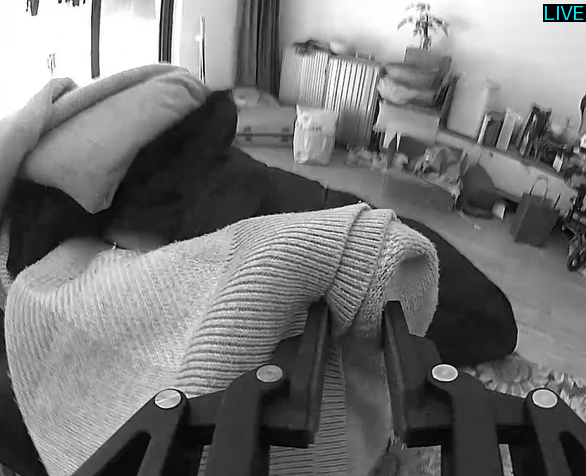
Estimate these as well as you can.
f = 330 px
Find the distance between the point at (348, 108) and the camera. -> approx. 7 ft
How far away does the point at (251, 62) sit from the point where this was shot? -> approx. 8 ft
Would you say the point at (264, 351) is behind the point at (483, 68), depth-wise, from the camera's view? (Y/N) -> N
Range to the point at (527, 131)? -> approx. 5 ft
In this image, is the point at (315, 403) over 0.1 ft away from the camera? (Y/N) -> Y
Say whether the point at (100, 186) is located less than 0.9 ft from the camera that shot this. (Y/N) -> Y
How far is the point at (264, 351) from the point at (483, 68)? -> approx. 8 ft
